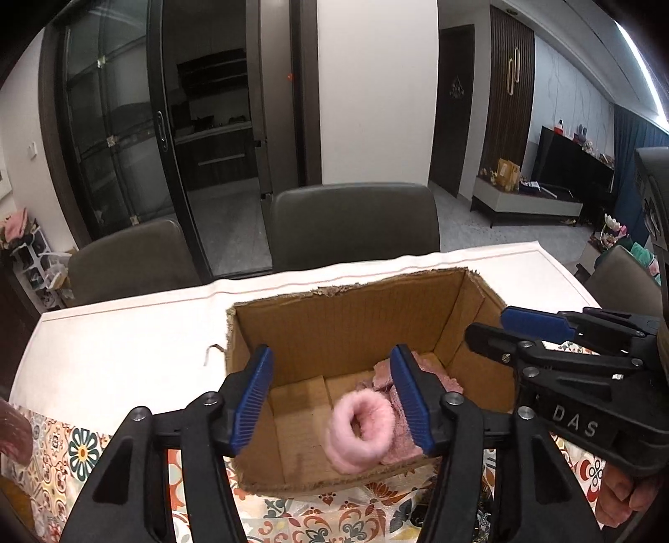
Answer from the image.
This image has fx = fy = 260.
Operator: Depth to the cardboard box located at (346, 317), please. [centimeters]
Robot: 23.7 cm
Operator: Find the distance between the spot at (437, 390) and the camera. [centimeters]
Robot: 8.1 cm
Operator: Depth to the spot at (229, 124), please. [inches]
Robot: 95.2 in
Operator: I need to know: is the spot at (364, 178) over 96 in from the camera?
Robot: no
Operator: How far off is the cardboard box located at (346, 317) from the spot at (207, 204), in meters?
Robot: 2.858 m
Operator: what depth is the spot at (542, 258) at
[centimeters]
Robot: 51.0 cm
